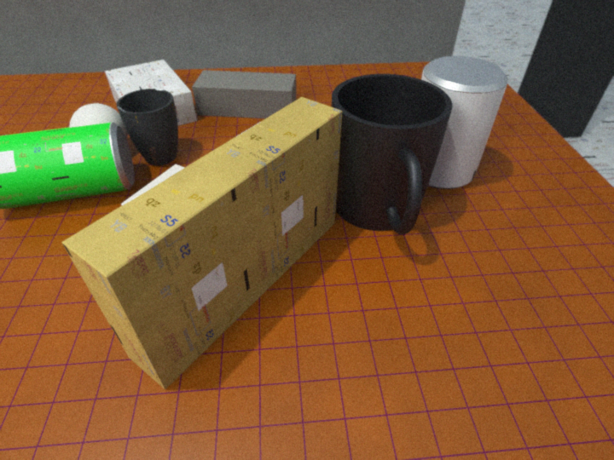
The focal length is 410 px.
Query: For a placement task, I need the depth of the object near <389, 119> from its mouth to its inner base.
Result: 4.2 in
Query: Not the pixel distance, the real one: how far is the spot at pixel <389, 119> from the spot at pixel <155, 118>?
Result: 9.0 in
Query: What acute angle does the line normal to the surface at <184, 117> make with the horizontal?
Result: 0°
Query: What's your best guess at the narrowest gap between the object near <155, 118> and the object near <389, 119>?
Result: 6.7 in
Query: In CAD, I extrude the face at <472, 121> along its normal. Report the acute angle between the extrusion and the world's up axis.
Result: 90°
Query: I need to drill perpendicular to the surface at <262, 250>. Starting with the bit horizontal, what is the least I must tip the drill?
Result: 0°
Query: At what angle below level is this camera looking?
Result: 44°
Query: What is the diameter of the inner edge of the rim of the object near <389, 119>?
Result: 3.4 in
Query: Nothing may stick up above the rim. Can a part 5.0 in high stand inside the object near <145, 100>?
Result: no
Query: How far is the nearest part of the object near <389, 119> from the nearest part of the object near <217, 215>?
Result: 0.2 in
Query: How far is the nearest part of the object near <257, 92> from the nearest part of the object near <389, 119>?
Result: 5.4 in
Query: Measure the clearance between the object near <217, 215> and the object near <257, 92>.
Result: 6.8 in
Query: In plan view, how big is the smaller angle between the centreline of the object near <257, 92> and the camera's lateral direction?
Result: 5°
